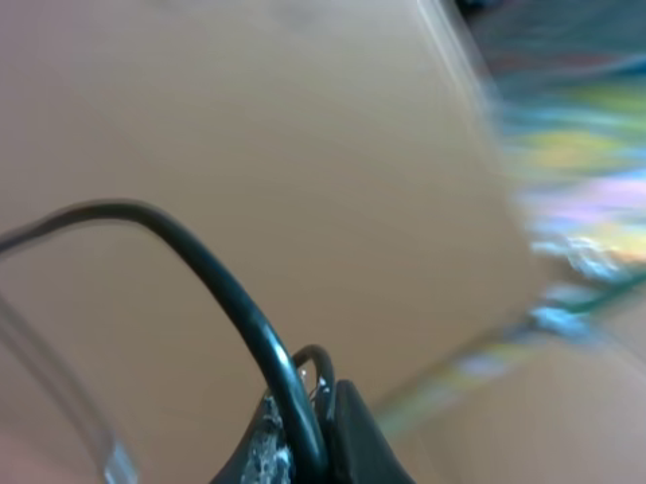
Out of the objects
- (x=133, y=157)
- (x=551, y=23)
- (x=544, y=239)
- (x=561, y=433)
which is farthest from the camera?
(x=551, y=23)

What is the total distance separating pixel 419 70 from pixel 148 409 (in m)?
0.59

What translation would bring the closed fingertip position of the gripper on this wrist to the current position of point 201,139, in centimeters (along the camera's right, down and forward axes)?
(-13.7, -14.9, 39.3)

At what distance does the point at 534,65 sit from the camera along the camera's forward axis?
3.799 ft

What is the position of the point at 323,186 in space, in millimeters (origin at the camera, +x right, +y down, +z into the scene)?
(1, -69, 541)

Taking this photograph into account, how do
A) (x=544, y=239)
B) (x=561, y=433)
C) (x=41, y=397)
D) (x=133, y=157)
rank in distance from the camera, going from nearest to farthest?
1. (x=133, y=157)
2. (x=561, y=433)
3. (x=41, y=397)
4. (x=544, y=239)

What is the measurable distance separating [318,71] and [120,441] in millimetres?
593

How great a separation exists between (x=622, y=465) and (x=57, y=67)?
731 mm

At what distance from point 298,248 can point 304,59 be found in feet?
0.75

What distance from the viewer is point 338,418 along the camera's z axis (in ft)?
0.24

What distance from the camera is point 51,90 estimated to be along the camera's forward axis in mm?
438

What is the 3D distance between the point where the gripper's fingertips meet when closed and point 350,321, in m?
0.55

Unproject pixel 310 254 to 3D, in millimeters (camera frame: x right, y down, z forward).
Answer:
(-17, 17, 578)

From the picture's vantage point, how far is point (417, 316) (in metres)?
0.66

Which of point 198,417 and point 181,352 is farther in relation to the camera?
point 198,417

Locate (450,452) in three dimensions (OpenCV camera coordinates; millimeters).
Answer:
(176, 291, 599)

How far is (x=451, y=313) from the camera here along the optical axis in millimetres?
676

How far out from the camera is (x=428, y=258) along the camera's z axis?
623 millimetres

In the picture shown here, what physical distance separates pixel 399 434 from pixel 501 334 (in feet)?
0.73

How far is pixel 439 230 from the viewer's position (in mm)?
606

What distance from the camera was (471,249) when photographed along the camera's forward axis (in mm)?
633

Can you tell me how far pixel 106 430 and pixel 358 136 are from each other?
21.59 inches

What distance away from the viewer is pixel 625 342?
22.22 inches

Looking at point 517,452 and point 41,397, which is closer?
point 517,452

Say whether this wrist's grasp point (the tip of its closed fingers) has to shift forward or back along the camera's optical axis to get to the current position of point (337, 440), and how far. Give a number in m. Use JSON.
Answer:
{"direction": "back", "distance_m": 0.028}

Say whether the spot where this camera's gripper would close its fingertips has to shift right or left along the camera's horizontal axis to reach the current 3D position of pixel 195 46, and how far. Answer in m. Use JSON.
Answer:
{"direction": "left", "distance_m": 0.133}

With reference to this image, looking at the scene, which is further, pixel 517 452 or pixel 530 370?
pixel 530 370
